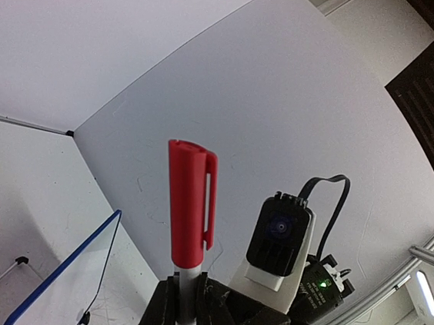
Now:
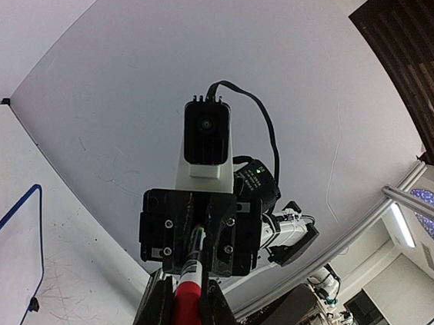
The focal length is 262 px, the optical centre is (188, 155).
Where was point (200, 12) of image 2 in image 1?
[259, 80]
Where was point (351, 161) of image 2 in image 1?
[381, 222]
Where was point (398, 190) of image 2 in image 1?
[424, 250]
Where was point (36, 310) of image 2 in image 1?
[86, 324]
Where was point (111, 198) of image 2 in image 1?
[160, 238]
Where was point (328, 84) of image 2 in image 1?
[365, 151]
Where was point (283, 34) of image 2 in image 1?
[329, 104]
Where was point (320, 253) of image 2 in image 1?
[347, 307]
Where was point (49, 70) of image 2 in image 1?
[116, 113]
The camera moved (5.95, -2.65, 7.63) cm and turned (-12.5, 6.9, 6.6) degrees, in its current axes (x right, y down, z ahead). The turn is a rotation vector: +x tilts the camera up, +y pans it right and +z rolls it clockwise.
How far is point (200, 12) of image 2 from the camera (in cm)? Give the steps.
In image 1: (259, 80)
Lens distortion: too large to triangulate
Depth ≈ 64.5 cm
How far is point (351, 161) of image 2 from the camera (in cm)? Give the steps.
In image 1: (381, 222)
Lens distortion: too large to triangulate
Depth ≈ 67.2 cm
